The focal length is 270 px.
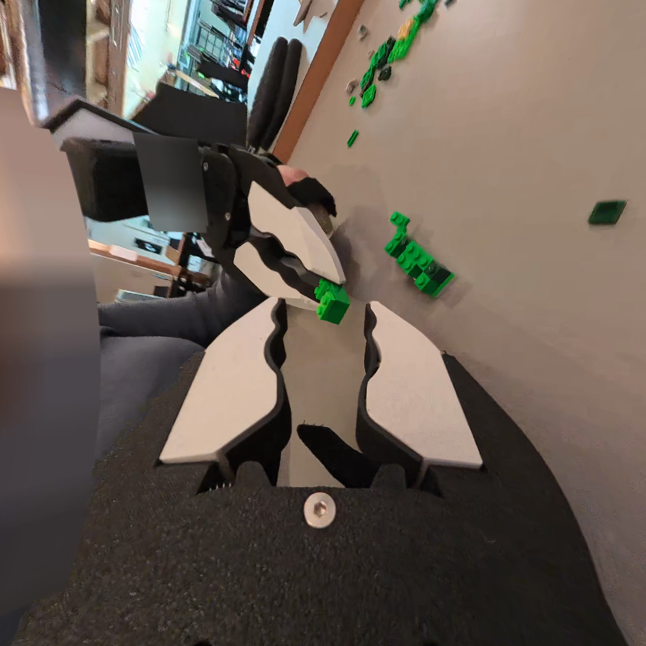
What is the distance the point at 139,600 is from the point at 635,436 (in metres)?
0.134

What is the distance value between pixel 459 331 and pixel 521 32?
0.173 metres

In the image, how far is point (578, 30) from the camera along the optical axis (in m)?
0.128

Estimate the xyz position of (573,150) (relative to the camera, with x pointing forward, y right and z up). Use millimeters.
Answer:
(118, 109, 75)

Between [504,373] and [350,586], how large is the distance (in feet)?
0.367

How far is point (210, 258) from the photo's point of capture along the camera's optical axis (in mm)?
3646

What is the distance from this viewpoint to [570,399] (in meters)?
0.100

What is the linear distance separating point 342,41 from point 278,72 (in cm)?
12.2

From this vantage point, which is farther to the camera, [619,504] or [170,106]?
[170,106]

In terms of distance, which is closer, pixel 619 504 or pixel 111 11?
pixel 619 504

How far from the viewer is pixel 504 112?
0.493ft

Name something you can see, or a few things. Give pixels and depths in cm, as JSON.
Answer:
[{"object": "dark sleeve", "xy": [157, 325], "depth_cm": 39.7}]

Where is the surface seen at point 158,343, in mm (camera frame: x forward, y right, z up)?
(327, -199, -25)

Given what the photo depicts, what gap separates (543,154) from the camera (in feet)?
0.420

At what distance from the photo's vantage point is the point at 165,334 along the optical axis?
40.1 centimetres

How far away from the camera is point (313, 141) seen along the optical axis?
40.5 centimetres

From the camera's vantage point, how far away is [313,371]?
0.846ft

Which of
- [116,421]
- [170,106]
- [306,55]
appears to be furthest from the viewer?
[170,106]
